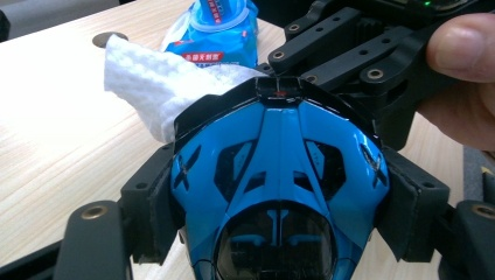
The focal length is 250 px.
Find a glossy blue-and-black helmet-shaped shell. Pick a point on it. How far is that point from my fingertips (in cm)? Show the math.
Where the fingertips would meet: pixel (269, 157), depth ≈ 11.4 cm
Glossy blue-and-black helmet-shaped shell: pixel (279, 175), depth ≈ 6.6 cm
Forward = object depth - fingertip depth = 6.6 - 11.4 = -4.8 cm
Right of the fingertips ≈ -0.1 cm
Down from the fingertips ≈ 0.2 cm
Total distance = √(forward² + right² + down²) = √((-4.8)² + (-0.1)² + 0.2²) = 4.8 cm
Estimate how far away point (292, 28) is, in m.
0.13
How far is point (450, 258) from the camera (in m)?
0.06
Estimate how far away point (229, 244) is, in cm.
7.0
